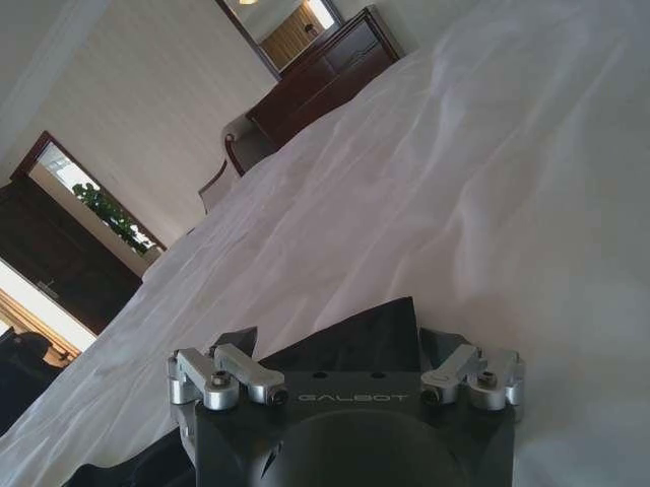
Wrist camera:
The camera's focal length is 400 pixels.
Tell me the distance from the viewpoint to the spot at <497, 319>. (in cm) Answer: Somewhere near 18.4 centimetres.
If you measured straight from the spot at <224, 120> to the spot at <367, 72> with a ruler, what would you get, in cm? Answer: Roughly 144.9 centimetres.
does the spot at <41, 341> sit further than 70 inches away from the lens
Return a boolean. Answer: True
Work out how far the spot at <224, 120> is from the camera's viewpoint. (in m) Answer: The camera is 3.571 metres from the spot at <224, 120>.
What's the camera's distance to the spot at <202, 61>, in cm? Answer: I'd say 334.0 centimetres.
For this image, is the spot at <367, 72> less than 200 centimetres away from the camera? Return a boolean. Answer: False
